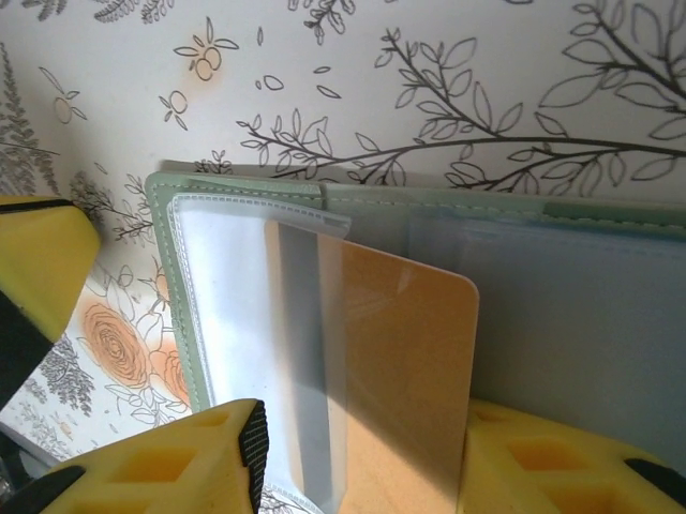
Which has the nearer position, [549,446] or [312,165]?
[549,446]

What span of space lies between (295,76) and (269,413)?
9.1cm

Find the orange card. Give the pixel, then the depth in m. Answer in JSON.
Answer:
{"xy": [386, 365], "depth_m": 0.085}

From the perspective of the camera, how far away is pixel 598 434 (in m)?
0.082

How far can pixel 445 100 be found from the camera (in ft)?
0.252

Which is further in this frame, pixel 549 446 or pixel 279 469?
pixel 279 469

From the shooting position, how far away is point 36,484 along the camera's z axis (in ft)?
0.201

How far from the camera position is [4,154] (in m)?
0.156

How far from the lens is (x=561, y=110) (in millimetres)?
69

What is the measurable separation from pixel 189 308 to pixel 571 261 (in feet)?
0.347

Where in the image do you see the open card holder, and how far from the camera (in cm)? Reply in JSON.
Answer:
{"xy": [579, 311], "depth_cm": 7.6}

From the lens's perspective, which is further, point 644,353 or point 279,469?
point 279,469

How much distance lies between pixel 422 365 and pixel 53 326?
10.4cm

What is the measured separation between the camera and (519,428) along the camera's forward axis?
7.3cm

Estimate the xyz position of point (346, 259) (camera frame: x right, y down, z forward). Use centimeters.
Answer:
(0.0, 0.1, 8.5)

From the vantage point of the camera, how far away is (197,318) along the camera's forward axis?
129 millimetres

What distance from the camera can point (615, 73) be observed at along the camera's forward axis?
0.064 meters

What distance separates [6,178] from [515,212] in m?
0.185

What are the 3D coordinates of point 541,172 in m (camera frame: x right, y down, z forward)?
(0.035, -0.015, 0.073)
